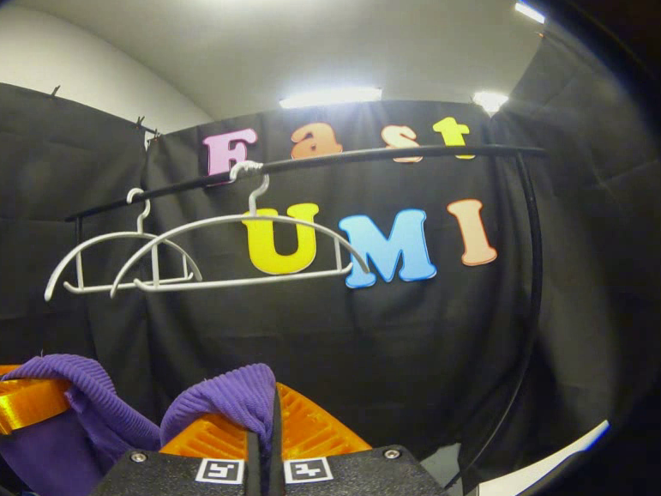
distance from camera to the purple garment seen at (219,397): 9.8 cm.
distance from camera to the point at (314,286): 103.4 cm.
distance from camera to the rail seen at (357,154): 37.2 cm.
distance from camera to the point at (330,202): 114.1 cm.
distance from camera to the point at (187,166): 117.2 cm.
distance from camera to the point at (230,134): 119.9 cm.
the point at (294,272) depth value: 108.3 cm.
